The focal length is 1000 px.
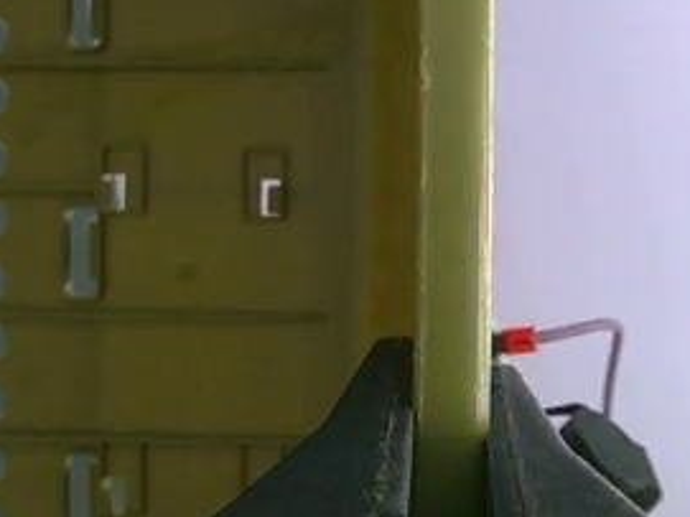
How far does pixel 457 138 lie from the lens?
4.28 inches

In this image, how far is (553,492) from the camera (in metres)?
0.087

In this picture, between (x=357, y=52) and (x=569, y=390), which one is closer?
(x=357, y=52)

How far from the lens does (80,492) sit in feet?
0.820

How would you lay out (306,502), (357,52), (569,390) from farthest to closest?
(569,390), (357,52), (306,502)

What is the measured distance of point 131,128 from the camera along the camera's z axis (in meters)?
0.247

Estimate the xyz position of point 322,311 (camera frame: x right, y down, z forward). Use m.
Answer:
(-0.005, 0.013, 0.248)

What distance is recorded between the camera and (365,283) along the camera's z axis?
9.69 inches

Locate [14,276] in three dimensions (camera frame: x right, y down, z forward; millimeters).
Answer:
(-79, 4, 249)

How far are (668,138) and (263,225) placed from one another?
688 millimetres

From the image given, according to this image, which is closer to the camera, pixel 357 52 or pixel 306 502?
pixel 306 502

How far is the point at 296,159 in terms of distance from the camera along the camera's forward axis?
0.246m

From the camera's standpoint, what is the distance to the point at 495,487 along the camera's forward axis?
0.293ft

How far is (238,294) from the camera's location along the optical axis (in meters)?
0.248

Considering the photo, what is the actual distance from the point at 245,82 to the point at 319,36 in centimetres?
2.1

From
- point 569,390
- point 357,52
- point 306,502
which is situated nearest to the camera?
point 306,502

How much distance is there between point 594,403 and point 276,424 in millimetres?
668

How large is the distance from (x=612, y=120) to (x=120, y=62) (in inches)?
26.74

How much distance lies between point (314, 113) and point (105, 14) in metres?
0.055

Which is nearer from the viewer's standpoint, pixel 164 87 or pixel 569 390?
pixel 164 87

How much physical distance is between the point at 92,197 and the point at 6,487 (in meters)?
0.073

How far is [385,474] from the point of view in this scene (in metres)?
0.093

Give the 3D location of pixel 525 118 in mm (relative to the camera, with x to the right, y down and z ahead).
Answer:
(158, -122, 857)
